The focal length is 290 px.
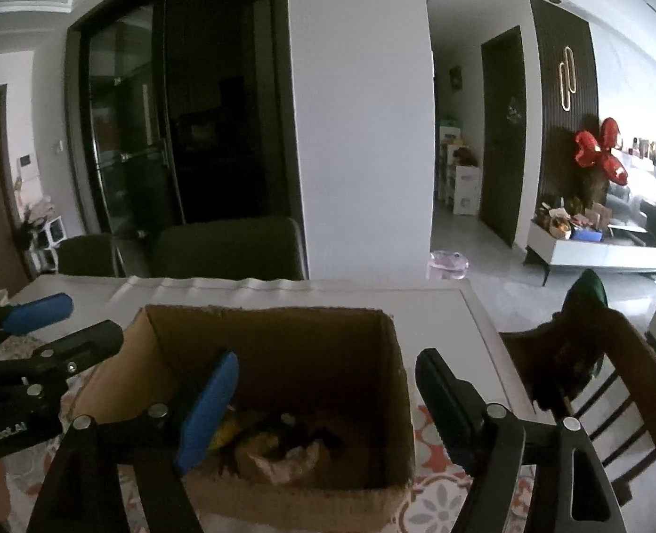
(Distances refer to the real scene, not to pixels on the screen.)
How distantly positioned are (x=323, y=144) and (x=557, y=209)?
1735mm

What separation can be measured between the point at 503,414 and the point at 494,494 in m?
0.03

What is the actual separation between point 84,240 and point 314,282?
75.8 cm

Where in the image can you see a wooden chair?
(605, 371)

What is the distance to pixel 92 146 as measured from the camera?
4.211ft

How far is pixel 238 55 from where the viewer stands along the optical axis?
1118mm

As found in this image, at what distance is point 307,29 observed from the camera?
0.91 meters

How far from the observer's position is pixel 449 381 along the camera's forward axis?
0.294ft

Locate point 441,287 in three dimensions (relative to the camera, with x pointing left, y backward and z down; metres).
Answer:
(-0.212, -0.517, 0.040)

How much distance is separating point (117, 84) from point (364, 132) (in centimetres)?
149.2

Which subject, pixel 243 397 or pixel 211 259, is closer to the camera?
pixel 243 397

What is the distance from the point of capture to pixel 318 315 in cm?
22.9

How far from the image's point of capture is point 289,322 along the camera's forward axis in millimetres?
232

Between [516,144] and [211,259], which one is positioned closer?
[211,259]

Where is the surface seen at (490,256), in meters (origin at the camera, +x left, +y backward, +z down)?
(-1.391, -2.214, -0.091)

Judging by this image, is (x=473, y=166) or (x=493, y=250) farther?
(x=473, y=166)

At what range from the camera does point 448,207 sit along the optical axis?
332.1 centimetres

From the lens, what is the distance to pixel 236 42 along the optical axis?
42.62 inches
